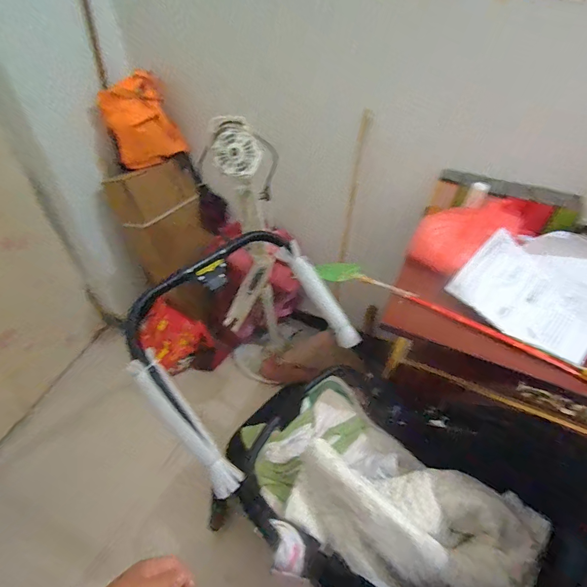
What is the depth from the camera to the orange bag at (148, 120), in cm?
123.6
